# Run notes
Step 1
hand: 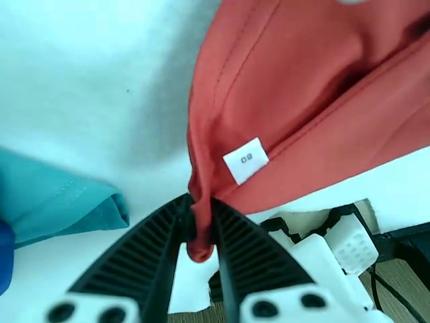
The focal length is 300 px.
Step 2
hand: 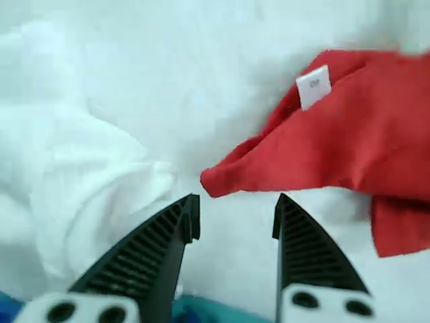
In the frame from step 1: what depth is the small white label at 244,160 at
roughly 15.2 cm
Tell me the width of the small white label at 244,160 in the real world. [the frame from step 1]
roughly 2.0 cm
